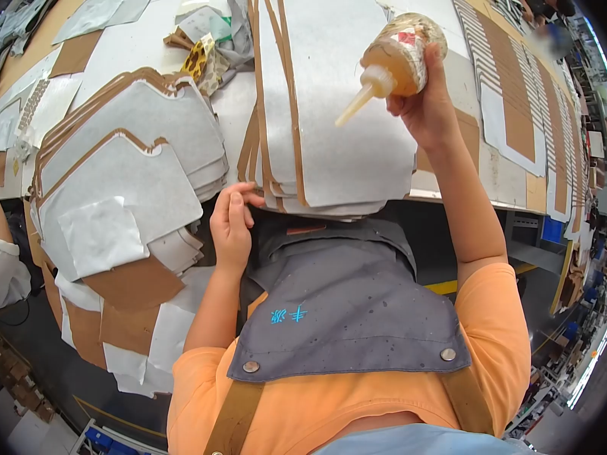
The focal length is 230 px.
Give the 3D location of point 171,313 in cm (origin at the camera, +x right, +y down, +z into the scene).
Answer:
(-24.9, 16.8, 37.4)

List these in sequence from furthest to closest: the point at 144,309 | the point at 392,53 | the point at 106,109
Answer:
the point at 144,309, the point at 106,109, the point at 392,53

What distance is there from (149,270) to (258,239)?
21.2 cm

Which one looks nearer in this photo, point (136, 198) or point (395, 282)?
point (395, 282)

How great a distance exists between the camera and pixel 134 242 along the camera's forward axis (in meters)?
0.274

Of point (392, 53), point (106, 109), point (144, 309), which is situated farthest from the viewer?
point (144, 309)

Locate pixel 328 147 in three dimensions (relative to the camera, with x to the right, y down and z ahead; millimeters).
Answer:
(34, -103, 290)

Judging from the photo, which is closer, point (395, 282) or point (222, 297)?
point (395, 282)

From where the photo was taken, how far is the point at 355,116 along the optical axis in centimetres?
28.4

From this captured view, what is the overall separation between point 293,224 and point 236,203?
170mm

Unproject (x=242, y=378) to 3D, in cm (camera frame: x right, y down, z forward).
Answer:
(-4.9, 13.0, 16.5)

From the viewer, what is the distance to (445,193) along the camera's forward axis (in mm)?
260

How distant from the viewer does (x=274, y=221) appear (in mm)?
460

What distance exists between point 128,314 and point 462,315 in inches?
22.26

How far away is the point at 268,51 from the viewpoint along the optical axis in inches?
10.17

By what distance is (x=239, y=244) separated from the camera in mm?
286

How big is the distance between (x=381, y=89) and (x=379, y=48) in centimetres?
3.9

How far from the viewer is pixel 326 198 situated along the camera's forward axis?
1.030 ft

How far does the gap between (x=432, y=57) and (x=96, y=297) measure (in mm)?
657

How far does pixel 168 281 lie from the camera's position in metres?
0.343

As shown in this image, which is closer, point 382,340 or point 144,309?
point 382,340

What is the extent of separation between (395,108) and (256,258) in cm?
32.9

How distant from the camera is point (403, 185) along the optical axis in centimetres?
32.2
